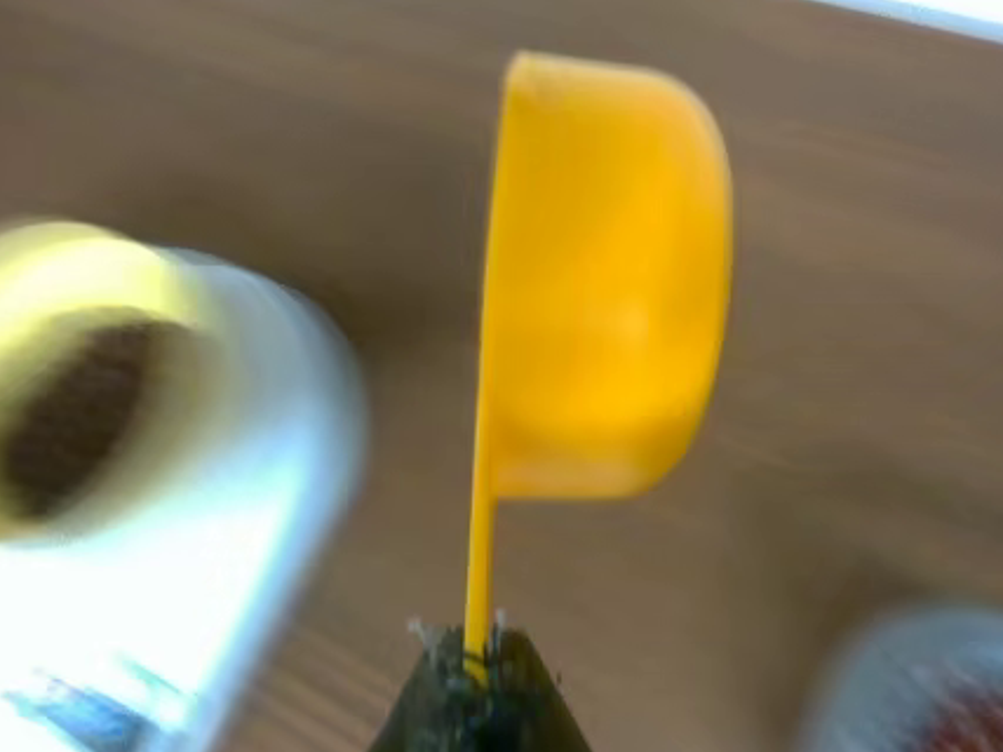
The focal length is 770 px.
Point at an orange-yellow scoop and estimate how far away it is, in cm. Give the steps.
Location: (609, 226)
Edge pixels: (482, 353), (714, 368)
Size in pixels = √((714 − 482)² + (368 − 353)²) = 232 px
Real size ≈ 3.3 cm
Depth = focal length × real size / size in pixels = 770 × 3.3 / 232 = 11.0 cm
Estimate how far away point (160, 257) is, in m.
0.28
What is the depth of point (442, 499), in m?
0.32
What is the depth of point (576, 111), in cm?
10.6
